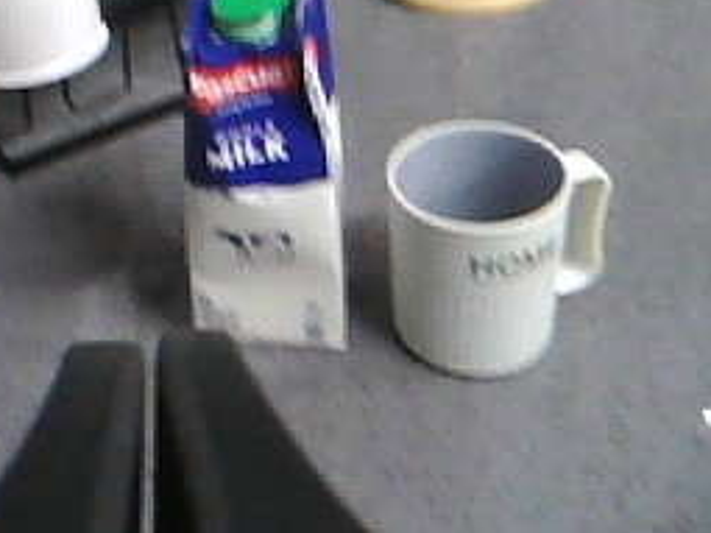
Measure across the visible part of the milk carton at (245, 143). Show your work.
Physical size ~ 6.9 cm
Edges: (187, 145), (338, 140)
Size in the image = sqrt((338 - 187)**2 + (145 - 140)**2) = 151 px
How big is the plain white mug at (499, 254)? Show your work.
Physical size ~ 12.2 cm
Edges: (499, 121), (499, 375)
Size in the image = 375 - 121 = 254 px
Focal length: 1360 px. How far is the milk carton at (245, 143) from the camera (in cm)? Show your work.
Depth = focal length * physical size / size in the image = 1360 * 6.9 / 151 = 62.1 cm
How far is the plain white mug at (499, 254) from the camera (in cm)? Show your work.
Depth = focal length * physical size / size in the image = 1360 * 12.2 / 254 = 65.3 cm
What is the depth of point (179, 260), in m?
0.757
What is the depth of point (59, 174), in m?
0.830
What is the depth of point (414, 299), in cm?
65.9
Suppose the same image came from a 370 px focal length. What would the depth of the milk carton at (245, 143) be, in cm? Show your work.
Depth = focal length * physical size / size in the image = 370 * 6.9 / 151 = 16.9 cm
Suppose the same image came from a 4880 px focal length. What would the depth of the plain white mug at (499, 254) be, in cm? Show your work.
Depth = focal length * physical size / size in the image = 4880 * 12.2 / 254 = 234.4 cm
